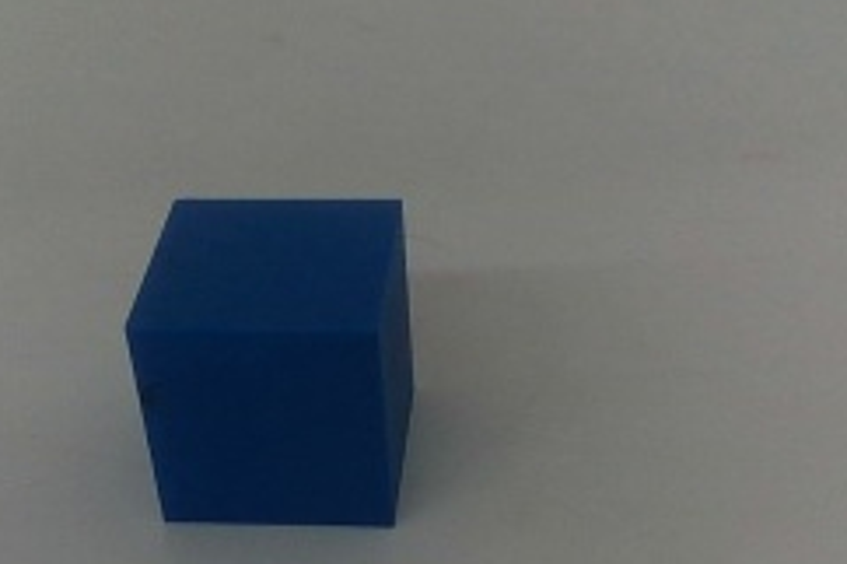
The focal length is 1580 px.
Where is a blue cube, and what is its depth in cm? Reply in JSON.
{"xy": [271, 359], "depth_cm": 30.9}
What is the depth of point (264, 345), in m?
0.307
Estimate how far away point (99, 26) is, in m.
0.555
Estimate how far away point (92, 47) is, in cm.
54.1
